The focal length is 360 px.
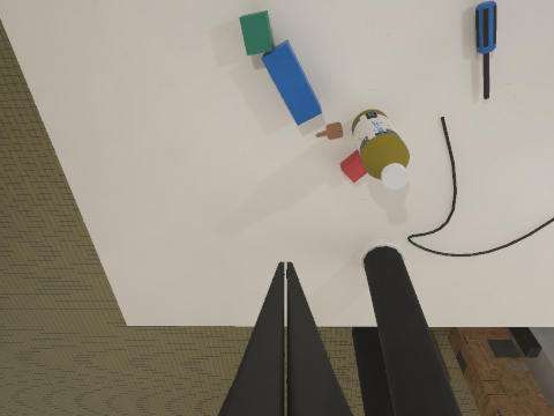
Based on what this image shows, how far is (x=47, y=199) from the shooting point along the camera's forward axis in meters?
1.703

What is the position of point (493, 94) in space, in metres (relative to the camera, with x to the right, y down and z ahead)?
(0.331, -0.174, 0.551)

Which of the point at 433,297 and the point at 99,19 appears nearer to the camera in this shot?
the point at 99,19

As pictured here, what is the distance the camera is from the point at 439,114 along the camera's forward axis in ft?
1.874

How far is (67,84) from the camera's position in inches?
22.54

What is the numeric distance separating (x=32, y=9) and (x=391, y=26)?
0.516m

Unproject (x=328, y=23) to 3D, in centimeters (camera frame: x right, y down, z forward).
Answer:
(7.3, -26.1, 50.9)

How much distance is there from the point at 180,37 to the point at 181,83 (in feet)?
0.218

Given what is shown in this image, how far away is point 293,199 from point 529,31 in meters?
0.428

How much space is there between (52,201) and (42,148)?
0.909 ft

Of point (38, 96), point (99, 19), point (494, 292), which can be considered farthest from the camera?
point (494, 292)

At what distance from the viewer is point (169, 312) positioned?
851mm

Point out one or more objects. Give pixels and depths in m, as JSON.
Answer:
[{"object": "screwdriver", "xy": [486, 37], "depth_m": 0.487}, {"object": "bottle", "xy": [381, 148], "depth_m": 0.461}, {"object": "block", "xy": [292, 82], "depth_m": 0.514}, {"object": "key", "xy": [331, 131], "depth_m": 0.590}]

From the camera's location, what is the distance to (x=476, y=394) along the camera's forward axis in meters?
1.758

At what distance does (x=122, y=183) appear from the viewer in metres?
0.666

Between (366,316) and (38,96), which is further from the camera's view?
(366,316)

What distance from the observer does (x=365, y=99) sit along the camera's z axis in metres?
0.564

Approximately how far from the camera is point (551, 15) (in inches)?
19.36
